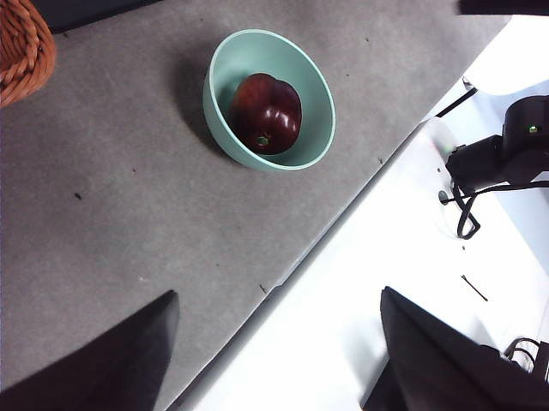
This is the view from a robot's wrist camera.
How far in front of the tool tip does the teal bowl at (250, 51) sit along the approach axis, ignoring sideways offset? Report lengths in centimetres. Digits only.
26.1
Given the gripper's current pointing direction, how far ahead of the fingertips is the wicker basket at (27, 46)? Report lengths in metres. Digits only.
0.126
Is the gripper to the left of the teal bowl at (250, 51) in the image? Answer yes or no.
no
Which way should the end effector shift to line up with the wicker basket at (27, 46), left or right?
left
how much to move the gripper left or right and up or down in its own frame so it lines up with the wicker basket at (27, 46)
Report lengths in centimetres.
left by 14.0, up by 7.8
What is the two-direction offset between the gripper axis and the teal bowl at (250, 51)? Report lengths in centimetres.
left by 2.7, up by 7.8
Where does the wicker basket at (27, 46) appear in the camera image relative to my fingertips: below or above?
above
